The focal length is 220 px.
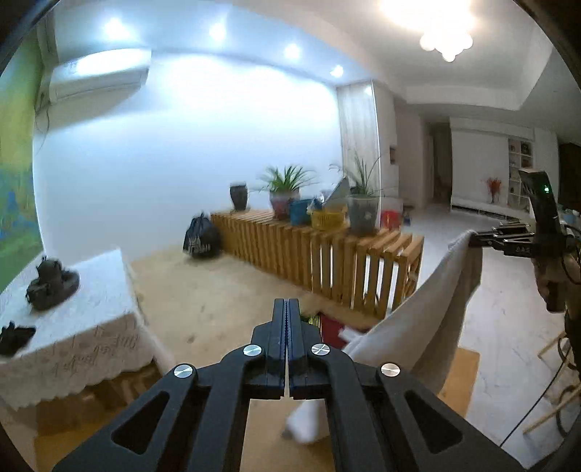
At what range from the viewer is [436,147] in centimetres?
393.5

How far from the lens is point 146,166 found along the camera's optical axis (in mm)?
1392

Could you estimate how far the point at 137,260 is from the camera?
1.42 m

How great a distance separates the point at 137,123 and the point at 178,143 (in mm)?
395

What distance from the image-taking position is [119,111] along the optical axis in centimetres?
109.9

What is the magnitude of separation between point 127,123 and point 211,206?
1038 mm

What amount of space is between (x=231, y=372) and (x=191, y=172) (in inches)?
73.22

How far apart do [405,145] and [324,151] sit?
7.076ft

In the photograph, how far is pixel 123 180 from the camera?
1301 mm

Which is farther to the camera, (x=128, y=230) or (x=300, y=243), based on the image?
(x=128, y=230)

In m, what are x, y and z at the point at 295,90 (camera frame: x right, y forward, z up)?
(0.080, 2.040, 1.715)

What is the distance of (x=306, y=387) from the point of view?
0.07 metres

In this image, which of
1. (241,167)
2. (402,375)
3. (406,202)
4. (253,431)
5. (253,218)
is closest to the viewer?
(402,375)

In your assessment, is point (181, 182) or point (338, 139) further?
point (338, 139)

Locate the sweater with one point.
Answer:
(432, 312)

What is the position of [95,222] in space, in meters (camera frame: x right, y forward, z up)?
(-1.449, 1.225, 0.178)

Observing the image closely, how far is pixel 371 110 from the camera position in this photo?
2488 millimetres

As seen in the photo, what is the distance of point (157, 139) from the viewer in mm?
1383
